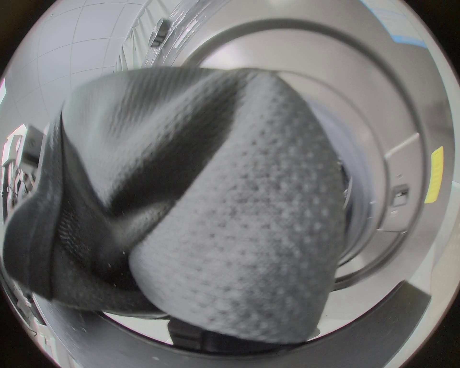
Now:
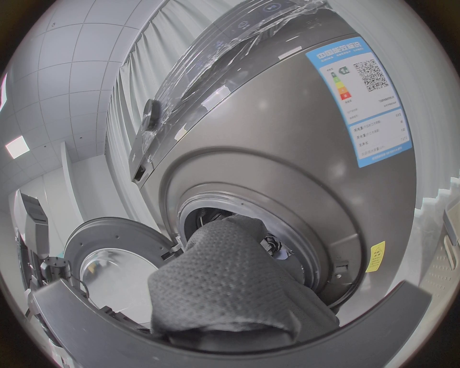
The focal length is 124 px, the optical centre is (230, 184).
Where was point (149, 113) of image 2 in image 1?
[156, 30]
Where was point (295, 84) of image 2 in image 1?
out of view
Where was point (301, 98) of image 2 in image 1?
out of view
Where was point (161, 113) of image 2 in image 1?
[171, 27]
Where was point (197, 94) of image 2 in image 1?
out of view
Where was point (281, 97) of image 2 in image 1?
out of view
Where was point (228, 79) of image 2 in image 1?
out of view
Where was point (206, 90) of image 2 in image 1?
out of view
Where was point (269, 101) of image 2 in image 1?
out of view
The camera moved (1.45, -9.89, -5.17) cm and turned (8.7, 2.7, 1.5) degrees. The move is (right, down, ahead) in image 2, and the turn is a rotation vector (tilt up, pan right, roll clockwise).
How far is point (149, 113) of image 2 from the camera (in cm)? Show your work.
Match in image 1: (156, 30)
Lens distortion: too large to triangulate
Estimated depth ≈ 17.4 cm
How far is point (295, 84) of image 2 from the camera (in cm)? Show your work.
Match in image 1: out of view, so can't triangulate
Estimated depth ≈ 8.0 cm
